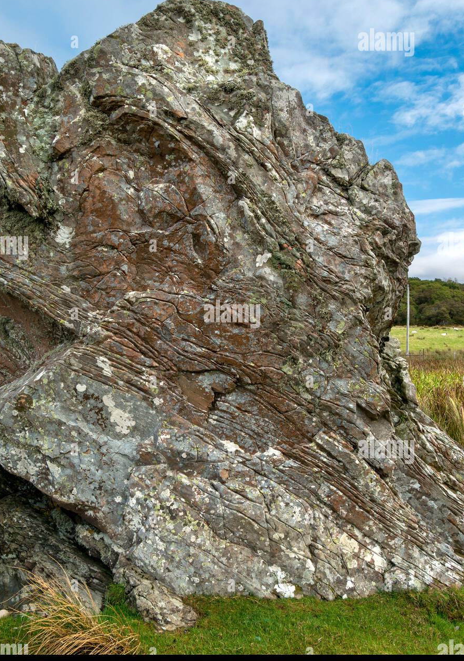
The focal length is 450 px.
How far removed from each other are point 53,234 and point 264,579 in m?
7.12

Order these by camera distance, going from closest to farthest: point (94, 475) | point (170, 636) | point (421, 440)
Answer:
point (170, 636), point (94, 475), point (421, 440)

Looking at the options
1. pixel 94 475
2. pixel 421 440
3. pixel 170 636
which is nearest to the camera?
pixel 170 636

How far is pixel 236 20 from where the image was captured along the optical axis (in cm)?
959

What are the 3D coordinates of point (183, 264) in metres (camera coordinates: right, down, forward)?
(-0.91, -1.23, 8.36)

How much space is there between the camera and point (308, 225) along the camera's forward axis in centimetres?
883

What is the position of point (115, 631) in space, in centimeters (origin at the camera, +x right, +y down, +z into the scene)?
(-157, 406, 599)

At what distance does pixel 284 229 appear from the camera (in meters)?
8.54

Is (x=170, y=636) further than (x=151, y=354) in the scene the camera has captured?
No

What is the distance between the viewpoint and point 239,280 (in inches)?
327

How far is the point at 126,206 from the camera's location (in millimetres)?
8332

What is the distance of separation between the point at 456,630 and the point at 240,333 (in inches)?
230

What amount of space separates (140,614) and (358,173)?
9.13 metres

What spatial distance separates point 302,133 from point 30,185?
547 cm

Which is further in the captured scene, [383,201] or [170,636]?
[383,201]

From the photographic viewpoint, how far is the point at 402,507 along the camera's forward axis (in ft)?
27.9

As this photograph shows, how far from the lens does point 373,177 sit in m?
9.70

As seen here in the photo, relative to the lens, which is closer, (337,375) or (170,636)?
(170,636)

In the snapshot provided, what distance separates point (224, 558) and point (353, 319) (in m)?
4.88

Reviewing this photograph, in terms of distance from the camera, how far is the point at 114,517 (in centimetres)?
755

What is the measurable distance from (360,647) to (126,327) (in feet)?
20.2

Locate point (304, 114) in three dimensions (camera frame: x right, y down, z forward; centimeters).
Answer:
(151, -450, 947)

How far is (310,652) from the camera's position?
6162 mm
